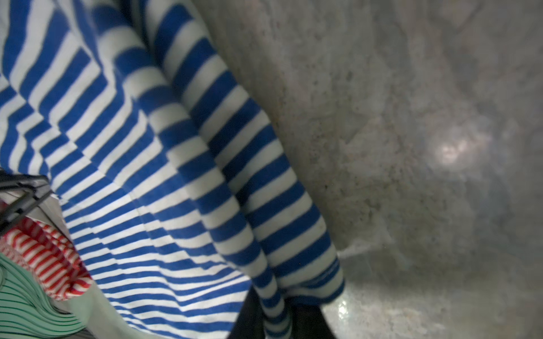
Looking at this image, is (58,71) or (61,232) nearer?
(58,71)

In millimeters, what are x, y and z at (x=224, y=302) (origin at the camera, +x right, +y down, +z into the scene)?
(-30, 71, 107)

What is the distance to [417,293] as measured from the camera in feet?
0.24

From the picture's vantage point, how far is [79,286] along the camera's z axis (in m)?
0.24

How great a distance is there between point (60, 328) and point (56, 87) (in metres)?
0.85

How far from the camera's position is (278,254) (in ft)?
0.23

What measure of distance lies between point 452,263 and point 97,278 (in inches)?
9.63

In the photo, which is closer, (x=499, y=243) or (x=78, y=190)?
(x=499, y=243)

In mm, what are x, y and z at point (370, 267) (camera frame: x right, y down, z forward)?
(37, 38, 77)

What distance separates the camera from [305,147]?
0.221 ft

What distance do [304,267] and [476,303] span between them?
6.0 centimetres

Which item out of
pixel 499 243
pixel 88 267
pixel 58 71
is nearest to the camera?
pixel 499 243

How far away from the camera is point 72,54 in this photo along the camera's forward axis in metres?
0.07

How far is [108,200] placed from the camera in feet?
0.39

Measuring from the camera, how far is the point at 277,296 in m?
0.07

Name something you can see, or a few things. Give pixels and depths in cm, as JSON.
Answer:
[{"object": "cloth", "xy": [147, 176], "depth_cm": 8.4}]

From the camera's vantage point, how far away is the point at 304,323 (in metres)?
0.06

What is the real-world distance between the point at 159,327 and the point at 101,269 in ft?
0.22
